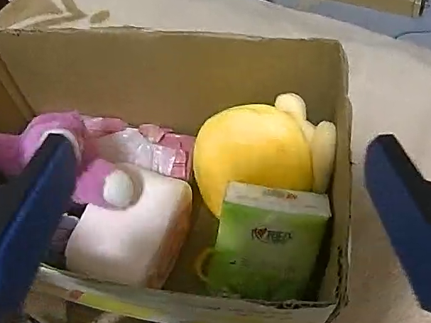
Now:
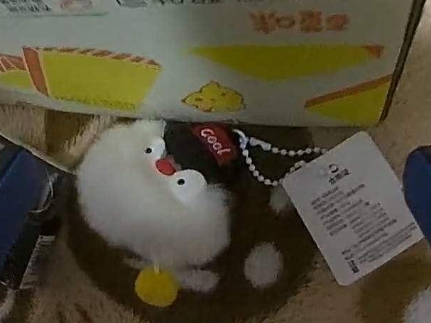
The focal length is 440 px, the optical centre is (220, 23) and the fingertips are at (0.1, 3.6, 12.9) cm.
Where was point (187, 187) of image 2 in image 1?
out of view
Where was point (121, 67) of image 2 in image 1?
[144, 308]
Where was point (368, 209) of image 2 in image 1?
out of view
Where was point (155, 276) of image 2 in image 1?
out of view
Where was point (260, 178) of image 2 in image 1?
out of view
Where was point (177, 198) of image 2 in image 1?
out of view
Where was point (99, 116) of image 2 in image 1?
[112, 312]
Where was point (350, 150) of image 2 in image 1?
out of view
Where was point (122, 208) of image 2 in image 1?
out of view
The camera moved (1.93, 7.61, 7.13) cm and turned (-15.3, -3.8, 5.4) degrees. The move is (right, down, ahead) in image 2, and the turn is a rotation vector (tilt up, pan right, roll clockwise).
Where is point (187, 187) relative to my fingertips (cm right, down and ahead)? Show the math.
In image 1: out of view, so can't triangulate
Depth by eye ≈ 14.2 cm
Right of the camera ≈ -1.1 cm
Down from the camera ≈ 5.6 cm
Offset = (right, down, depth) − fingertips = (-1.1, 5.6, 14.2) − (0.1, 3.6, 12.9) = (-1.2, 2.0, 1.3) cm
Would the fingertips close on that exact spot? no
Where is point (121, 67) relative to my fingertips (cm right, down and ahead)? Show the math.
In image 1: (144, 308)
Lens distortion: too large to triangulate
Depth by eye ≈ 14.4 cm
Right of the camera = (x − centre x) × depth ÷ focal length = (121 − 220) × 14.4 ÷ 440 = -3.2 cm
Down from the camera = (y − centre y) × depth ÷ focal length = (67 − 23) × 14.4 ÷ 440 = 1.4 cm
Offset = (right, down, depth) − fingertips = (-3.2, 1.4, 14.4) − (0.1, 3.6, 12.9) = (-3.3, -2.2, 1.5) cm
Would the fingertips close on that exact spot? no
